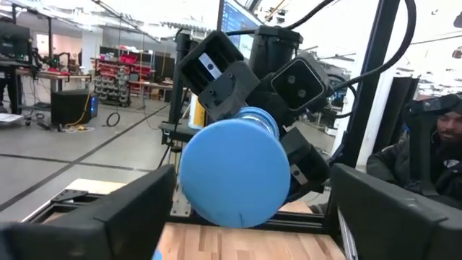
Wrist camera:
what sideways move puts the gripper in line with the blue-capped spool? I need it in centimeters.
Left by 0.9cm.

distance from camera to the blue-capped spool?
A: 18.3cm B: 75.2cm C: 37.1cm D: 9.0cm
D

